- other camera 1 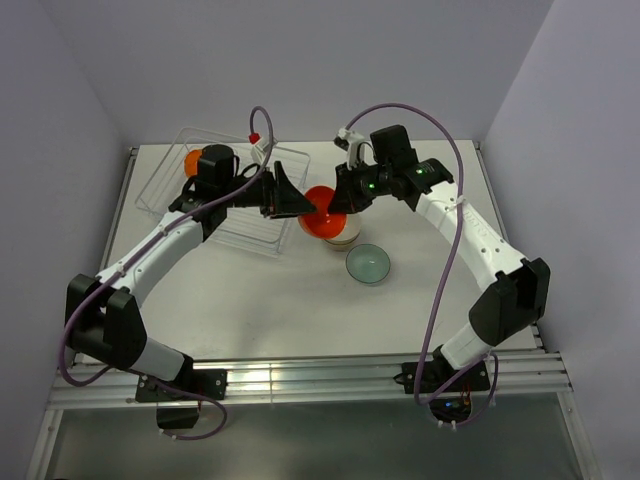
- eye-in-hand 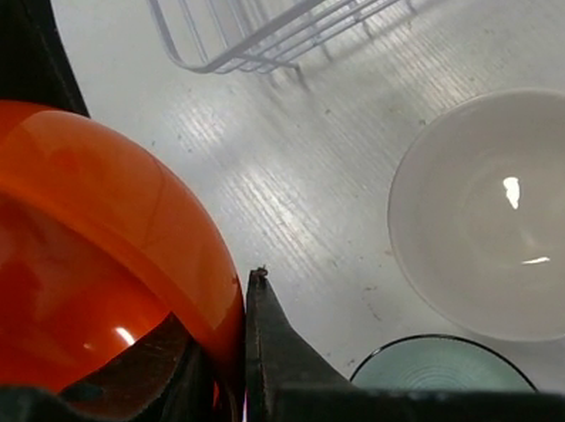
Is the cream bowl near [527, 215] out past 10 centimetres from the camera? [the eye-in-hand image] Yes
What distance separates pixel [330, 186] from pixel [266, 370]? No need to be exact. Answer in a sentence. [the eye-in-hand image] The 3D distance between pixel [330, 186] and pixel [266, 370] comes to 31 centimetres.
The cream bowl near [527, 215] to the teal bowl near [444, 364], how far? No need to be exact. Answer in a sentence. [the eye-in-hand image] The 3D distance between the cream bowl near [527, 215] and the teal bowl near [444, 364] comes to 10 centimetres.
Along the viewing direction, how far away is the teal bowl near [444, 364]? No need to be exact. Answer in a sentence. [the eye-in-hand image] The teal bowl near [444, 364] appears at a camera distance of 32 centimetres.
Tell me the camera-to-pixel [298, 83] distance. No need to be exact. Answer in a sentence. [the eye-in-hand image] The depth of pixel [298, 83] is 40 centimetres.
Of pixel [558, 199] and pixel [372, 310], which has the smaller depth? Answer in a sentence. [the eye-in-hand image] Depth-wise, of pixel [558, 199] and pixel [372, 310], the nearer is pixel [558, 199].
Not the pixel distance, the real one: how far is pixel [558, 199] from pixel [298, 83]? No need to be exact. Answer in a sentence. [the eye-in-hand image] The distance separating pixel [558, 199] and pixel [298, 83] is roughly 18 centimetres.
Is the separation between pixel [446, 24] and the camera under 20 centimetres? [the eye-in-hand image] No
